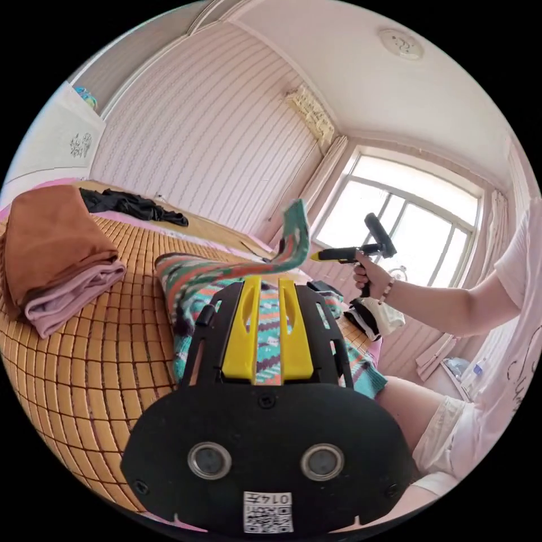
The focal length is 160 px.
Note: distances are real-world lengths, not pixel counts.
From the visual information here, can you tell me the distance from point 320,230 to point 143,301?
7.321 ft

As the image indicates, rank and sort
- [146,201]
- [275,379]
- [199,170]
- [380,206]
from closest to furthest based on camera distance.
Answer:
[275,379], [146,201], [199,170], [380,206]

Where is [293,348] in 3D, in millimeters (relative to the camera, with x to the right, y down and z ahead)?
(10, 34, 71)

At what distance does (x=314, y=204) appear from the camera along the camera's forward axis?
204.1 centimetres

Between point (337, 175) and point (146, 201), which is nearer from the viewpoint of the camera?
point (146, 201)

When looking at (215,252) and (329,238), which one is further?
(329,238)

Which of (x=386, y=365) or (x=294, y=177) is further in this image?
(x=294, y=177)

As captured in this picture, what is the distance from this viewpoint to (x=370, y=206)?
1728 millimetres

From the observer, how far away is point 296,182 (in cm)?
194.0

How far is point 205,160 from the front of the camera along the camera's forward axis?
1199 millimetres

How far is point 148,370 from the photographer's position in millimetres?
138

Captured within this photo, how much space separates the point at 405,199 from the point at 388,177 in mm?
436

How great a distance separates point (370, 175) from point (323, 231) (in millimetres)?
1112

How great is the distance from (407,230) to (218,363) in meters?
2.161

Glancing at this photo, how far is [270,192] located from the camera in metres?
1.827

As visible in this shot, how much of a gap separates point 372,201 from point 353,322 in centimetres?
176.0

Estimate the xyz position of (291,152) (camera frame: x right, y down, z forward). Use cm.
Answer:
(22.8, -156.2, 163.7)

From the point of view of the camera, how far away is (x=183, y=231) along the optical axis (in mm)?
752

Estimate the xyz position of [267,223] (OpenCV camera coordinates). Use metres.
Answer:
(-0.084, -0.712, 2.070)

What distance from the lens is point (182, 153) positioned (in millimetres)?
1038

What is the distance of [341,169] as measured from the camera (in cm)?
183.7

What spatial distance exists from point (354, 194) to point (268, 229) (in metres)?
1.326

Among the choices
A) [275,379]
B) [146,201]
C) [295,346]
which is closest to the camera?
[295,346]
